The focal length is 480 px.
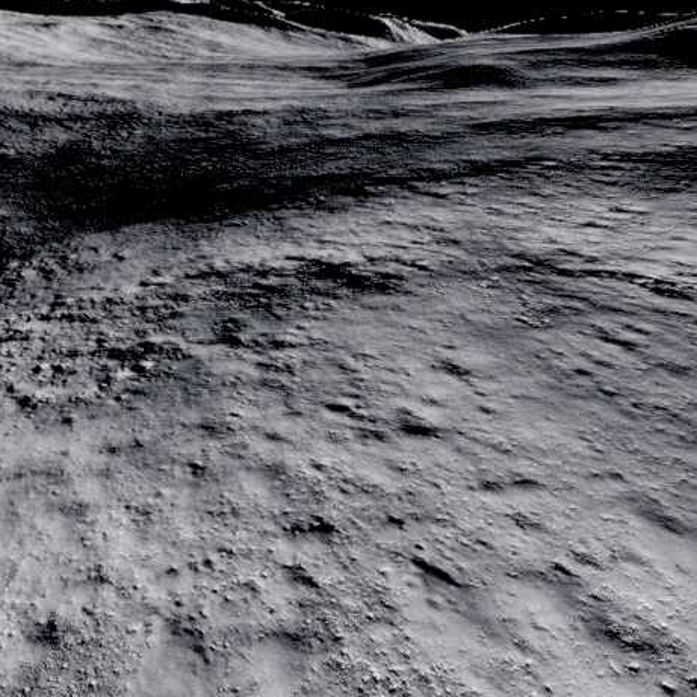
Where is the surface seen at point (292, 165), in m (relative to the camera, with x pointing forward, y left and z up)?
(45.28, 5.41, 17.49)

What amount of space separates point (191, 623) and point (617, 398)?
10.6 meters

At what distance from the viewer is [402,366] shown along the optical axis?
47.8 ft

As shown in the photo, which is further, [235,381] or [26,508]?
[235,381]

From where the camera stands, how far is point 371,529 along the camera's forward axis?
9.17 metres

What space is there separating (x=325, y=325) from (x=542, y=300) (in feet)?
25.6

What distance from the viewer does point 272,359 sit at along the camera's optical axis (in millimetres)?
15972

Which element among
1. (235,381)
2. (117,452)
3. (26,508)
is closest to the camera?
(26,508)

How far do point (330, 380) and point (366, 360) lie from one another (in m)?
1.49

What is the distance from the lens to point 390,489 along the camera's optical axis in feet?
33.1

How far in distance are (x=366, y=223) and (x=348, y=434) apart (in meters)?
20.2

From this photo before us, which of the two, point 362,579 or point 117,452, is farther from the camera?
point 117,452

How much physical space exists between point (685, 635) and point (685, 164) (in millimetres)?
33993

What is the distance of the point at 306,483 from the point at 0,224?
45786 mm

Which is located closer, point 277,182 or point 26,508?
point 26,508

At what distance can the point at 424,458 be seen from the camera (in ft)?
35.5

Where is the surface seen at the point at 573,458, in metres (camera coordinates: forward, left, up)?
(10.45, -4.68, -2.28)

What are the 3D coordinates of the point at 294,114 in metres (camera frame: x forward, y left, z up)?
(68.33, 7.96, 33.88)

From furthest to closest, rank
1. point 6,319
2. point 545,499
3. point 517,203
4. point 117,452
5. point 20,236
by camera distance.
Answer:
1. point 20,236
2. point 517,203
3. point 6,319
4. point 117,452
5. point 545,499

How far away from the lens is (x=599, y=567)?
8.13m

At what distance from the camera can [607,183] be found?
3057 cm

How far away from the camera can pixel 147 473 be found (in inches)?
444

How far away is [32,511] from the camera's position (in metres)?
10.4
